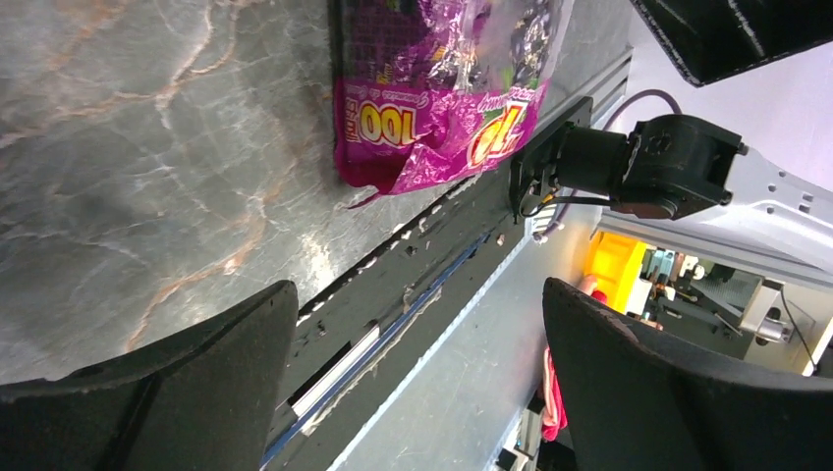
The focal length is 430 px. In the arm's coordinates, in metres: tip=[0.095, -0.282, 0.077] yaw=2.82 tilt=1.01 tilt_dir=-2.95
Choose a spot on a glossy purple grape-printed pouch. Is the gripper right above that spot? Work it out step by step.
Glossy purple grape-printed pouch: pixel (449, 59)
Spot straight below the gripper: (285, 238)
Error right in the picture: about 0.045 m
Error up in the picture: about 0.072 m
Picture right, in the arm's axes = (cos(yaw), sin(yaw)) = (cos(2.82), sin(2.82)) = (-0.949, 0.316)
Picture up, in the arm's axes = (-sin(yaw), cos(yaw)) = (-0.316, -0.949)
Move = error right * picture right + error up * picture up = 0.045 * (-0.949, 0.316) + 0.072 * (-0.316, -0.949) = (-0.065, -0.054) m
Goal = tip + move = (0.095, -0.282) + (-0.065, -0.054) = (0.030, -0.336) m
Length of the move = sqrt((-0.065)^2 + (-0.054)^2) = 0.085 m
Lined up (within 0.02 m)? 0.085 >= 0.02, so no
